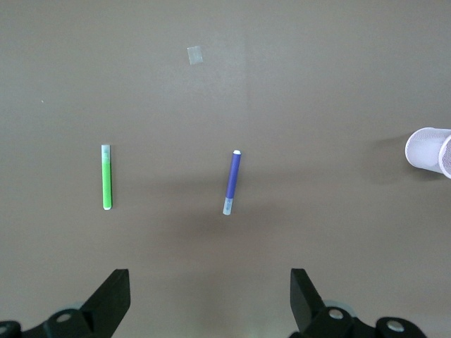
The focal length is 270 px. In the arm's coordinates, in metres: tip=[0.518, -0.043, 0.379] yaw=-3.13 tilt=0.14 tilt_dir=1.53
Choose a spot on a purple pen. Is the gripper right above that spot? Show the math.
Purple pen: pixel (237, 154)
Where the gripper would land: (223, 158)
Offset right in the image: about 0.026 m
Offset up in the image: about 0.010 m
Image right, in the arm's axes = (cos(yaw), sin(yaw)) = (cos(-3.13), sin(-3.13)) = (-1.000, -0.012)
Image up, in the arm's axes = (-sin(yaw), cos(yaw)) = (0.012, -1.000)
Move = offset right * image right + offset up * image up = 0.026 * (-1.000, -0.012) + 0.010 * (0.012, -1.000) = (-0.026, -0.010) m
New position = tip + move = (0.518, -0.043) + (-0.026, -0.010) = (0.492, -0.053) m
Distance to move = sqrt((-0.026)^2 + (-0.010)^2) = 0.028 m
Lined up (within 0.02 m)? 0.028 >= 0.02, so no
